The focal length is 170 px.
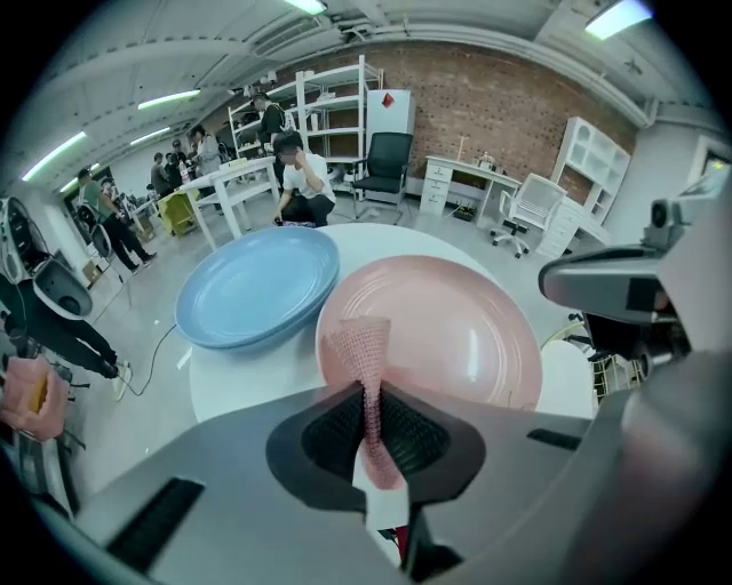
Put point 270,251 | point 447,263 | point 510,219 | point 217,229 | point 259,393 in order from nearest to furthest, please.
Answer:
point 259,393 < point 447,263 < point 270,251 < point 510,219 < point 217,229

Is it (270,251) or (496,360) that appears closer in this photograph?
(496,360)

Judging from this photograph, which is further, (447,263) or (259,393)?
(447,263)

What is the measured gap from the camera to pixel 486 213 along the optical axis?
200.6 centimetres

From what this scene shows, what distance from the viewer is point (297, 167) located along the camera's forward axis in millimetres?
1124

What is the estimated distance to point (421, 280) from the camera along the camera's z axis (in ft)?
0.823

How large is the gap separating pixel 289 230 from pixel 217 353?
0.224m

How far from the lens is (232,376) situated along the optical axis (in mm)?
152

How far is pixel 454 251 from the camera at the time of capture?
331mm

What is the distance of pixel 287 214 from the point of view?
1.312 m

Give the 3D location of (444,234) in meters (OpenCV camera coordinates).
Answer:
(0.854, -0.684, 1.770)

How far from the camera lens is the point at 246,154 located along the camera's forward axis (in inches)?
102.62

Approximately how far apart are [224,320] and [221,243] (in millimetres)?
2172

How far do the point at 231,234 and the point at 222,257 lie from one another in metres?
2.208

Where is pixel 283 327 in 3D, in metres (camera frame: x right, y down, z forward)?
(-0.083, 0.031, 0.159)

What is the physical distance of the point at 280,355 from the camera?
172mm

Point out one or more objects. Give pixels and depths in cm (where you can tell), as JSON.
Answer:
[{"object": "cloth", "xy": [360, 343]}, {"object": "plate", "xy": [458, 331], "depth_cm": 21.3}]

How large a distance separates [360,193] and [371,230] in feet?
7.781
